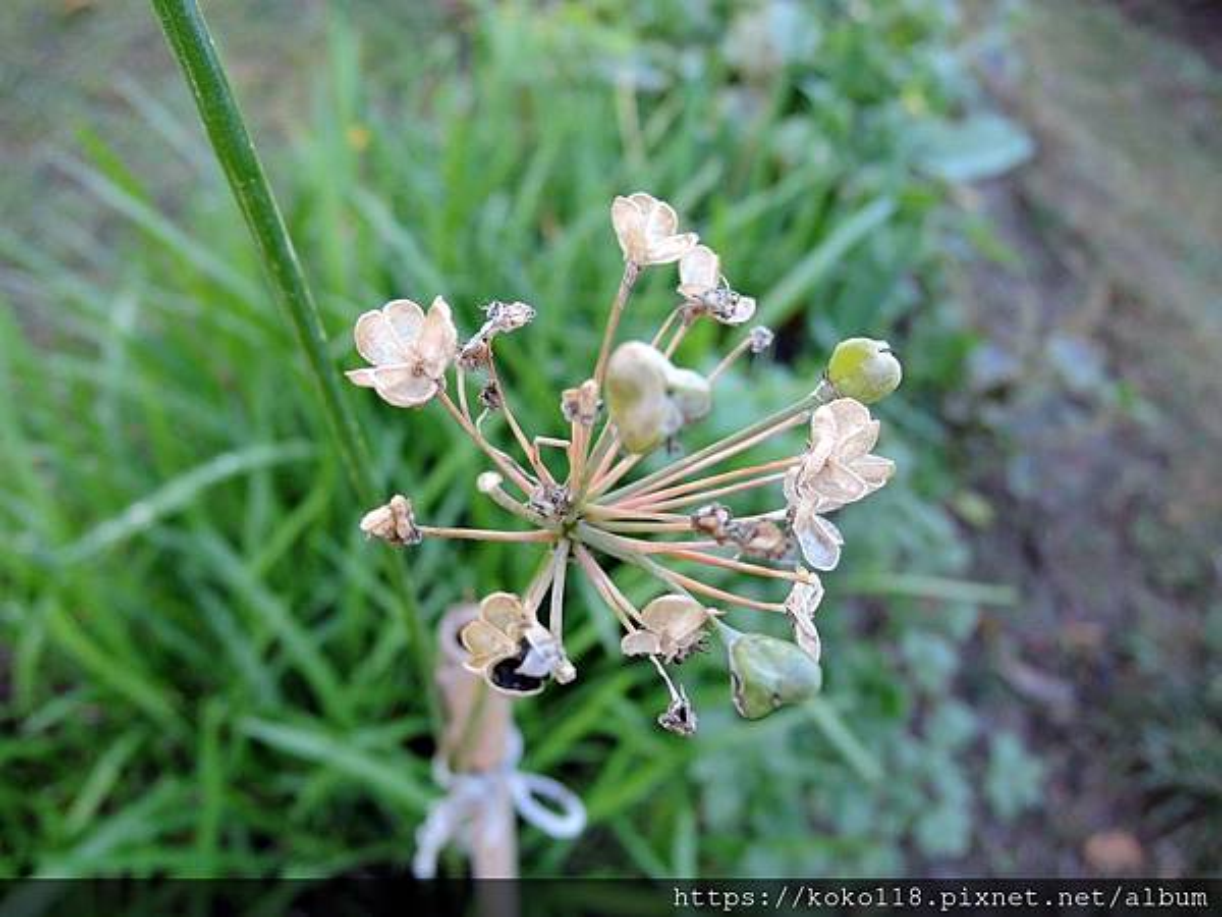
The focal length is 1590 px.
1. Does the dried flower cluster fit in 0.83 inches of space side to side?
Nope
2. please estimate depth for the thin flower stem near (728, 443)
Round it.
5 inches
